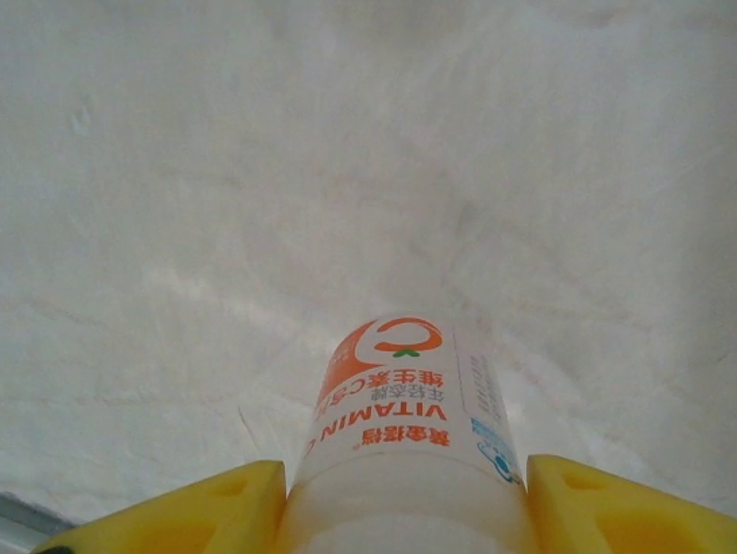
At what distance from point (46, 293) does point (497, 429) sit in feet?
0.572

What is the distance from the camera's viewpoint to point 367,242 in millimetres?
167

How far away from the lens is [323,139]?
16.2 cm

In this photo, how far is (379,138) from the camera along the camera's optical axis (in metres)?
0.158

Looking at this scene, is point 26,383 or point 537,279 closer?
point 537,279

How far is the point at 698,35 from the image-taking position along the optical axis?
136 millimetres

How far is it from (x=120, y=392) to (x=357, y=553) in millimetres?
160

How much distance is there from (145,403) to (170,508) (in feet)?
0.456

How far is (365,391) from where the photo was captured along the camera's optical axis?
97 mm

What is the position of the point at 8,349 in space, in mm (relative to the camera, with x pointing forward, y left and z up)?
(205, 137, -28)

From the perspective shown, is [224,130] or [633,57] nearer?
[633,57]

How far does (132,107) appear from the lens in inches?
6.72

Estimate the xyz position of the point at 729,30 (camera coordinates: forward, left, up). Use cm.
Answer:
(13.4, -9.4, 6.4)

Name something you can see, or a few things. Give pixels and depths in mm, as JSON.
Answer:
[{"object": "vitamin bottle", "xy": [400, 395], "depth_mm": 93}]

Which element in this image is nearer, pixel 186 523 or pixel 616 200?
pixel 186 523

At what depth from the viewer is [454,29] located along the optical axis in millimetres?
147

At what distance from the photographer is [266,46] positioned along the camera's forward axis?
0.158 m

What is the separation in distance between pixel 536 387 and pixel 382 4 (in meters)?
0.124
